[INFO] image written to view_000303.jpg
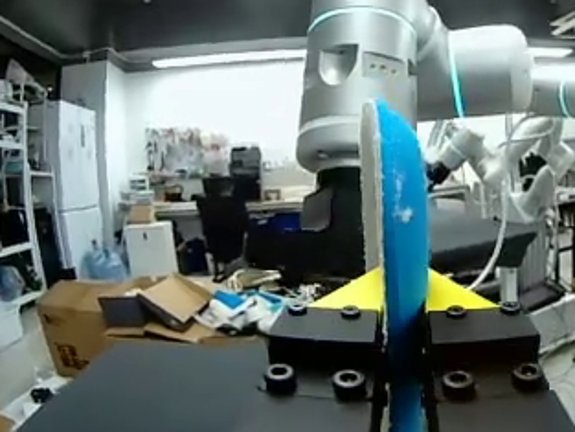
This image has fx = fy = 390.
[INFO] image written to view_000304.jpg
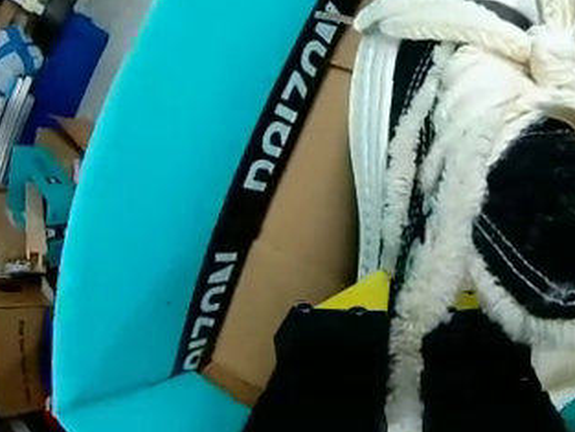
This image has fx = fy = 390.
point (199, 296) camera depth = 0.22 meters
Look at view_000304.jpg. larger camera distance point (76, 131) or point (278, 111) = Point (76, 131)
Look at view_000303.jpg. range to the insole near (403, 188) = 0.09 meters
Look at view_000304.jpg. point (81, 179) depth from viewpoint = 0.14 meters
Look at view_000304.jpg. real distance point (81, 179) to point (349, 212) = 0.15 meters
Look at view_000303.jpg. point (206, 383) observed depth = 0.59 meters
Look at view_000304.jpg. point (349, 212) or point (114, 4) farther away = Point (114, 4)
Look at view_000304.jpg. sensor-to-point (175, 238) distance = 0.19 meters
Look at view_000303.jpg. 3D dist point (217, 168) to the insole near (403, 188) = 4.89 meters
